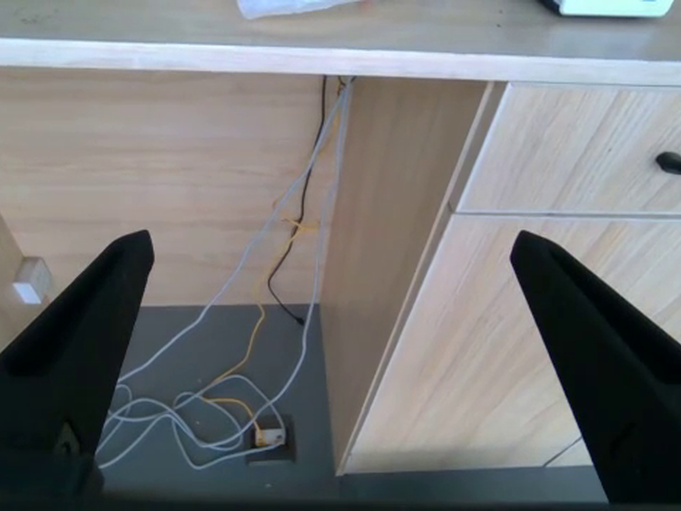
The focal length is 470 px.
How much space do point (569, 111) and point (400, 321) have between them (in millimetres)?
308

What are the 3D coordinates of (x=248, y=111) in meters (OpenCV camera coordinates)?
(-0.179, -0.279, 0.914)

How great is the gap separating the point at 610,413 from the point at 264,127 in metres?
0.920

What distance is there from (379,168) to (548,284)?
585 millimetres

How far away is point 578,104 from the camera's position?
14.49 inches

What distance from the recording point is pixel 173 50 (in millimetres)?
297

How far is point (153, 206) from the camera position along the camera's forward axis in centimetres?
106.0

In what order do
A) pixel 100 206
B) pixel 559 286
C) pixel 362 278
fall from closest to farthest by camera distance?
pixel 559 286
pixel 362 278
pixel 100 206

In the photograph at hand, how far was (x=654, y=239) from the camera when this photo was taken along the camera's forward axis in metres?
0.498

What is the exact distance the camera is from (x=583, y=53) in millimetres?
347

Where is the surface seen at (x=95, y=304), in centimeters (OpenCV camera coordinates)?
(-4.9, 1.0, 9.1)

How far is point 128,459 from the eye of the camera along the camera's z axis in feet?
3.485

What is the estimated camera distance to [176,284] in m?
1.257

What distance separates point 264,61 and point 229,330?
1.064 m

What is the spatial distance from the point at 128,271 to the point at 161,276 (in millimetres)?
1208

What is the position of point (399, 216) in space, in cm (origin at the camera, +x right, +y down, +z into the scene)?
(7.2, -4.7, 59.4)

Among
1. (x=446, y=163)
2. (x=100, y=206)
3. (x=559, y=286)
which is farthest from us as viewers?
(x=100, y=206)

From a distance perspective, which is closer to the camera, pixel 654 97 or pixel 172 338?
pixel 654 97

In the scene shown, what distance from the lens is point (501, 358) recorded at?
0.660 meters

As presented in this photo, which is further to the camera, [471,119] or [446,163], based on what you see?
[446,163]

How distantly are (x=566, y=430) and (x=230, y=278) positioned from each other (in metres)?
0.842

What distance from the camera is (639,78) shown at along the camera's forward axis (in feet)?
1.174
